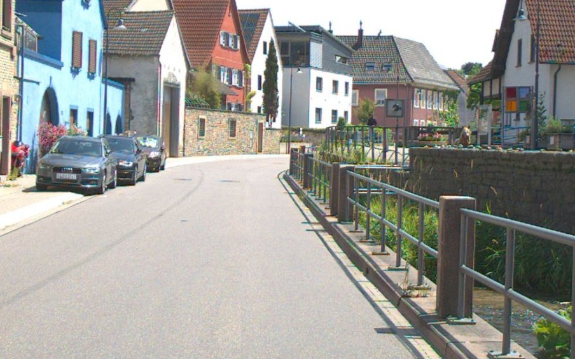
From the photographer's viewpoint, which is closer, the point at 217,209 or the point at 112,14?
the point at 217,209

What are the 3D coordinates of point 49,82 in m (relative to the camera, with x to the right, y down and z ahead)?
(-8.90, -3.45, 38.32)

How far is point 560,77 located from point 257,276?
35.7m

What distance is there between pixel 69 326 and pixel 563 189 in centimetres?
1042

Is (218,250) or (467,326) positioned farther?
(218,250)

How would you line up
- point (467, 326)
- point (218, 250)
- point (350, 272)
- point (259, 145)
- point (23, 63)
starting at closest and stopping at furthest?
point (467, 326) → point (350, 272) → point (218, 250) → point (23, 63) → point (259, 145)

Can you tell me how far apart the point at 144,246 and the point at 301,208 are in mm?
10521

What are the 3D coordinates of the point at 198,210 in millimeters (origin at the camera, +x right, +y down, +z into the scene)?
(-2047, 687, 23628)

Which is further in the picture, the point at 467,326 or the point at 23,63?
the point at 23,63

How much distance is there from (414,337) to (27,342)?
3.38 metres

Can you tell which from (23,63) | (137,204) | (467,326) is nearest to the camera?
(467,326)

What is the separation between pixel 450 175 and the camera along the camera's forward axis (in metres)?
19.9

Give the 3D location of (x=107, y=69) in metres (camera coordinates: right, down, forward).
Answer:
(-10.04, -5.83, 57.03)

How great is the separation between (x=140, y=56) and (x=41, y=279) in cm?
4579

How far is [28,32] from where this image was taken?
35736mm

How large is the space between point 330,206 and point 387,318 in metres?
14.4

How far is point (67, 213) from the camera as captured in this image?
21286 mm

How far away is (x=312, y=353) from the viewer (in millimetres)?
8241

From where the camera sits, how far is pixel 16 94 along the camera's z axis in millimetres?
33319

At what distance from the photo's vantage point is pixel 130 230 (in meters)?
18.3

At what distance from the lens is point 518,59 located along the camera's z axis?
52251mm

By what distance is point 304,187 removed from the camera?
33.2 m

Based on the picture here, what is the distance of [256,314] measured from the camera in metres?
10.2
